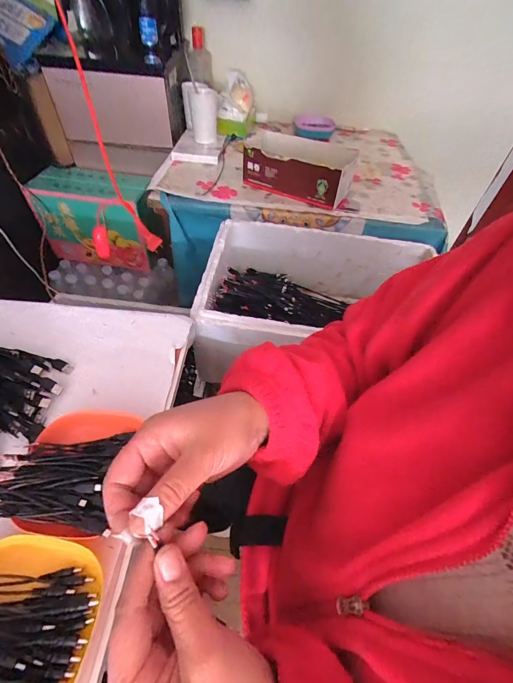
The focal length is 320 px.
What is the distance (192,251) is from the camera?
0.86m

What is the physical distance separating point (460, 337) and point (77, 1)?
1186 millimetres

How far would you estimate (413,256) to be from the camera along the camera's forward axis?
775mm

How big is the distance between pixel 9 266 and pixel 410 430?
3.250 ft

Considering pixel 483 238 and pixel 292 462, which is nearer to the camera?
pixel 483 238

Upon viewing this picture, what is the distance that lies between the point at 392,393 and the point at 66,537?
0.34m

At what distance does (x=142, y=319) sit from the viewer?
1.779 ft

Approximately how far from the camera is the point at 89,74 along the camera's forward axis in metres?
0.78

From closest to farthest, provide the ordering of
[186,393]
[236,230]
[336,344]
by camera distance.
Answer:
[336,344] < [236,230] < [186,393]

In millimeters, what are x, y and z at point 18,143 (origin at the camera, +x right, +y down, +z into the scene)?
(-613, -511, 824)

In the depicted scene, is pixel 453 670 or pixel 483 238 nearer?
pixel 453 670

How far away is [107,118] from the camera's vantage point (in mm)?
869

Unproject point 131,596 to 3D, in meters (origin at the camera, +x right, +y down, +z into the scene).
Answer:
(-0.068, 0.138, 0.174)

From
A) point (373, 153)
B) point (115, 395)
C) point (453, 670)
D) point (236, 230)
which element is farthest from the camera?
point (373, 153)

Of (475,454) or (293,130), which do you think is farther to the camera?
(293,130)

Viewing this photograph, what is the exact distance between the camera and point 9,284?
0.83m

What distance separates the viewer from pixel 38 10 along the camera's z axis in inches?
34.25

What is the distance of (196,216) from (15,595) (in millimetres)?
729

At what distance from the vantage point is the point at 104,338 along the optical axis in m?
0.52

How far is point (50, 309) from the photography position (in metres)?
0.54

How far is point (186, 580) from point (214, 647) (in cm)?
3.4

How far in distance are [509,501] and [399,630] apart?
0.10 metres

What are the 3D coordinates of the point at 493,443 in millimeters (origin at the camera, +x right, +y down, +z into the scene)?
(132, 57, 179)
